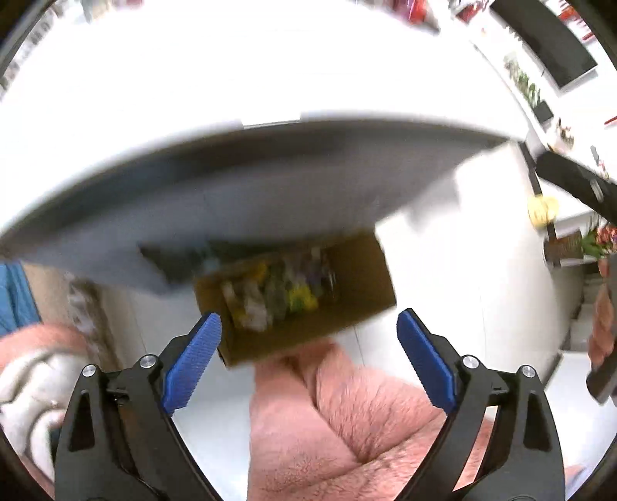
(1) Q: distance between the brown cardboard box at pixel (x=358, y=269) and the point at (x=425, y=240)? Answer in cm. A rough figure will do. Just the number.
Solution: 53
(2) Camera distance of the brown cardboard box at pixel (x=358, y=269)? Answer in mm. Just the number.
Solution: 620
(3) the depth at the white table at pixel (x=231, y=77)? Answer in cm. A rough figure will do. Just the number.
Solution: 10
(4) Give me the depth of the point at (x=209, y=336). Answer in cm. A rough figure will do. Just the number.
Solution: 10
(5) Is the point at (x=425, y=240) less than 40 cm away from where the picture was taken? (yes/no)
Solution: No.
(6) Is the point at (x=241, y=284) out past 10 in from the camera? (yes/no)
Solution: Yes.
